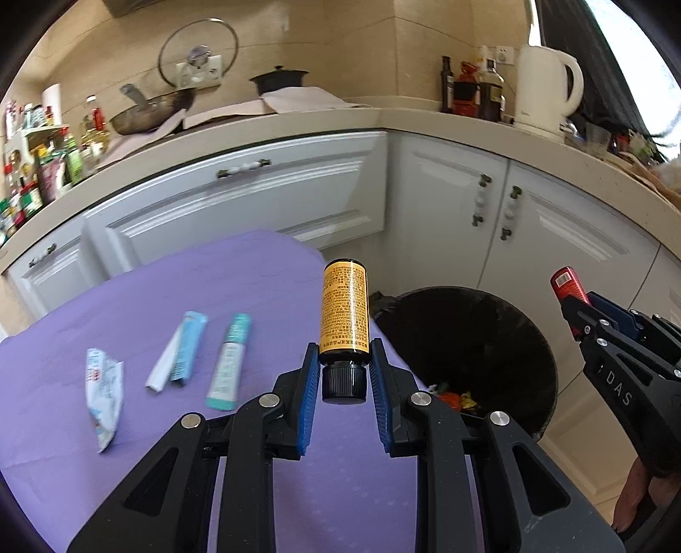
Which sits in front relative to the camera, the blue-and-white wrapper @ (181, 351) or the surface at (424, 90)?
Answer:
blue-and-white wrapper @ (181, 351)
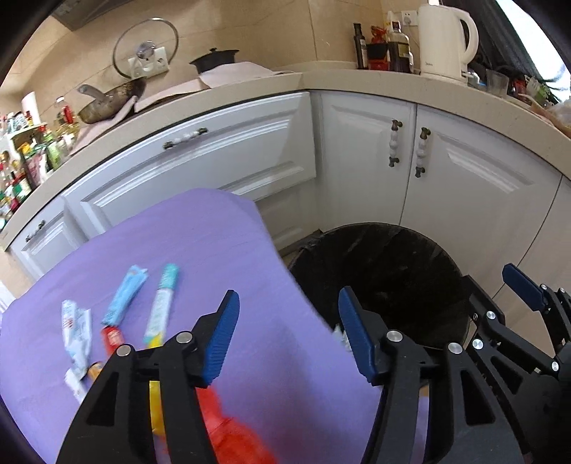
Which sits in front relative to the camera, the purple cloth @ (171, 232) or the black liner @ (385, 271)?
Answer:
purple cloth
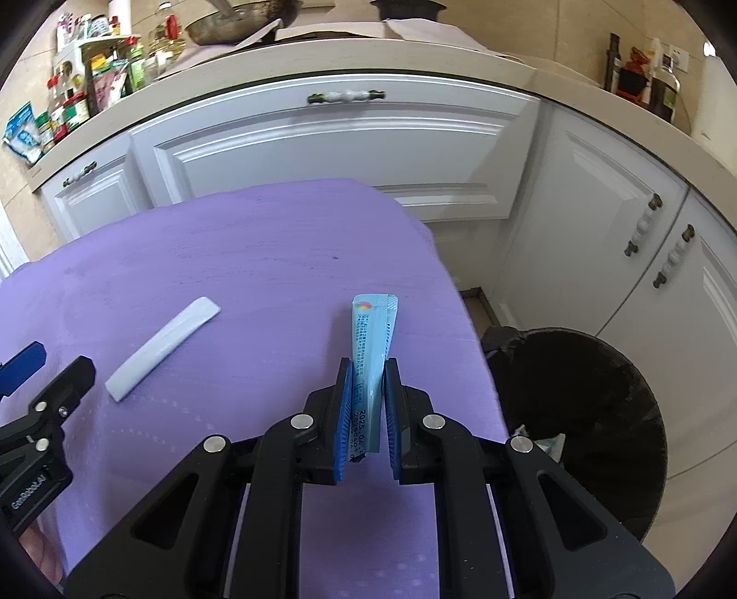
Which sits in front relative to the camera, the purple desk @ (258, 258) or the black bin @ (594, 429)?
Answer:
purple desk
